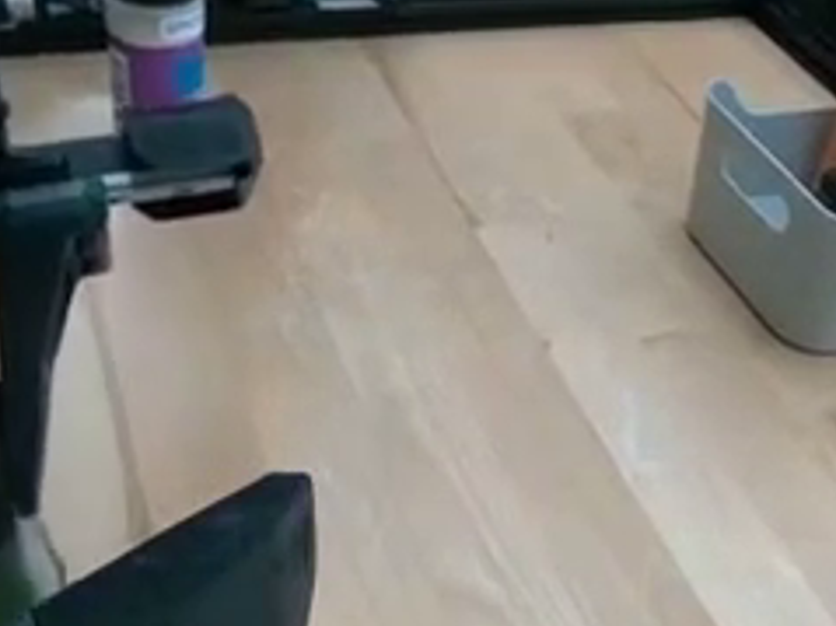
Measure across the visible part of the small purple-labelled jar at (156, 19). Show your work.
True span ≈ 4.6 cm
Edges: (106, 19), (204, 19)
Span in the image = 204 - 106 = 98 px
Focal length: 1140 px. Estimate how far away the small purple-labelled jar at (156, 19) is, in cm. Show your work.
Distance = focal length * true span / span in the image = 1140 * 4.6 / 98 = 53.5 cm
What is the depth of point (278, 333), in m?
0.512
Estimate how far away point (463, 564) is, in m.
0.431
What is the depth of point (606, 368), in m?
0.529
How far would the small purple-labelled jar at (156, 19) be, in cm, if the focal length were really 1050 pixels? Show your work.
Distance = focal length * true span / span in the image = 1050 * 4.6 / 98 = 49.3 cm
